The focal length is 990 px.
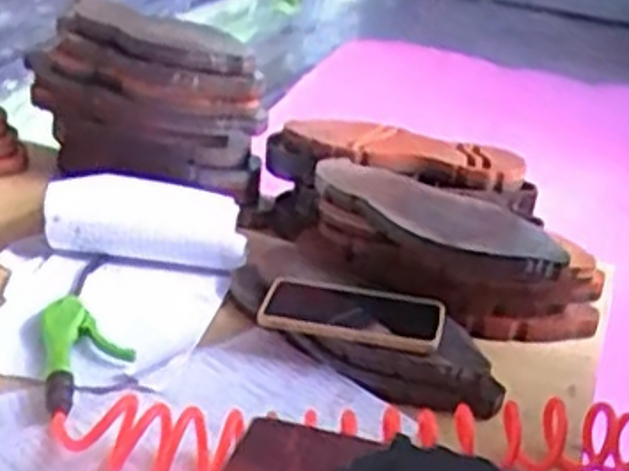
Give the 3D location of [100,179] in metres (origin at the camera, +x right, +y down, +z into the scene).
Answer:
(-0.229, -0.060, 1.068)

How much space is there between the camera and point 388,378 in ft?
2.914

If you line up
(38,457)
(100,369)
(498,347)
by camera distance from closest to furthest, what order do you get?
(38,457), (100,369), (498,347)

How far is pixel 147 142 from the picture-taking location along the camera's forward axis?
44.39 inches

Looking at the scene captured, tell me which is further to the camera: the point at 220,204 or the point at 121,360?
the point at 220,204

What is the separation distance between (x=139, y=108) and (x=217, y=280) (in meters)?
0.223

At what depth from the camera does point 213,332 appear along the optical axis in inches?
39.02

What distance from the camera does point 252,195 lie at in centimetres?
117.4

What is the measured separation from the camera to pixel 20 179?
4.015 feet

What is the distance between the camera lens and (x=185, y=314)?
973mm

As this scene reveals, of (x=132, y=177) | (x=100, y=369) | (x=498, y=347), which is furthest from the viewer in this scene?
(x=132, y=177)

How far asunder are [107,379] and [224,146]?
13.96 inches

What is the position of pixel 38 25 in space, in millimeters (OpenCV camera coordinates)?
(-693, -527, 2506)

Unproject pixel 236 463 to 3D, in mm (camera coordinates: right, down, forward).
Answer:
(-52, 151, 663)

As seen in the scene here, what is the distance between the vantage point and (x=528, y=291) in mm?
952

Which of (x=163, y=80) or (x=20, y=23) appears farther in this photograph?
(x=20, y=23)

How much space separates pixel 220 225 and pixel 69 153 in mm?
271

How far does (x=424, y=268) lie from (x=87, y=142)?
0.446 metres

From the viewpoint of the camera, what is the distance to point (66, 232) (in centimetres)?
101.9

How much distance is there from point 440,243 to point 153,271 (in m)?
0.298

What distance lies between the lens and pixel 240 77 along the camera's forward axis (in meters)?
1.054

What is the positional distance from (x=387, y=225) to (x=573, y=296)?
0.198 m

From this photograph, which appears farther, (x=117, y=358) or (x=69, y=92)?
(x=69, y=92)
